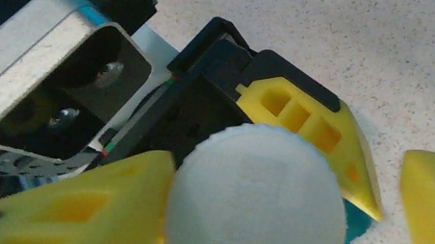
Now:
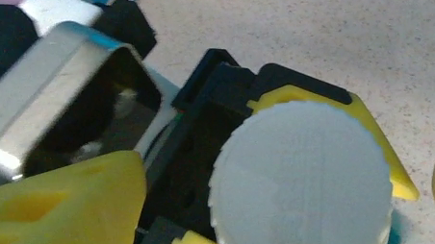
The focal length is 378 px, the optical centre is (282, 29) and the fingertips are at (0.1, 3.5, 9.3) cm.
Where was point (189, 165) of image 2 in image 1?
[172, 130]
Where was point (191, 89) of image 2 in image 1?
[186, 58]
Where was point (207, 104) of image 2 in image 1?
[199, 77]
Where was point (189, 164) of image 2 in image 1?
[172, 129]
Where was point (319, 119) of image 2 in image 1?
[283, 154]
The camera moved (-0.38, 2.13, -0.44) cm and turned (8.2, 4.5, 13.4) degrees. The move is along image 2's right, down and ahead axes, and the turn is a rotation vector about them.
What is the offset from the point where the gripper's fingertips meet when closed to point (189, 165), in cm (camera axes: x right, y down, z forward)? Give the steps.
Same point in image 1: (172, 130)
Lens distortion: small
Corrected for the turn = (172, 130) rotated by (-8.2, -4.5, -13.4) degrees = (167, 222)
Parallax in y = 222 − 165 = 57 px
Pixels from centre = 222 − 29 = 193 px
Depth = (focal length × move down − pixels from centre × move ahead) / parallax = (378 × 2.13 − 193 × (-0.44)) / 57 = (805.14 − (-84.92)) / 57 = 890.06 / 57 = 15.6 cm
Right of the camera = (x − centre x) × depth / focal length = (189 − 282) × 15.6 / 378 = -3.8 cm
Down from the camera = (y − centre y) × depth / focal length = (165 − 29) × 15.6 / 378 = 5.6 cm
Offset = (right, down, depth) − fingertips = (-3.8, 5.6, 15.6) − (0.1, 3.5, 9.3) = (-3.9, 2.1, 6.3) cm
Is that point where the fingertips would close? no
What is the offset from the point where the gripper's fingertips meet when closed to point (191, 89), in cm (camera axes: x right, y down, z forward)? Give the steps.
Same point in image 1: (186, 58)
Lens distortion: small
Corrected for the turn = (186, 58) rotated by (-8.2, -4.5, -13.4) degrees = (167, 141)
Parallax in y = 141 − 89 = 52 px
Pixels from centre = 141 − 29 = 112 px
Depth = (focal length × move down − pixels from centre × move ahead) / parallax = (378 × 2.13 − 112 × (-0.44)) / 52 = (805.14 − (-49.28)) / 52 = 854.42 / 52 = 16.4 cm
Right of the camera = (x − centre x) × depth / focal length = (191 − 282) × 16.4 / 378 = -3.9 cm
Down from the camera = (y − centre y) × depth / focal length = (89 − 29) × 16.4 / 378 = 2.6 cm
Offset = (right, down, depth) − fingertips = (-3.9, 2.6, 16.4) − (0.1, 3.5, 9.3) = (-4.0, -0.9, 7.1) cm
Is that point where the fingertips would close? no
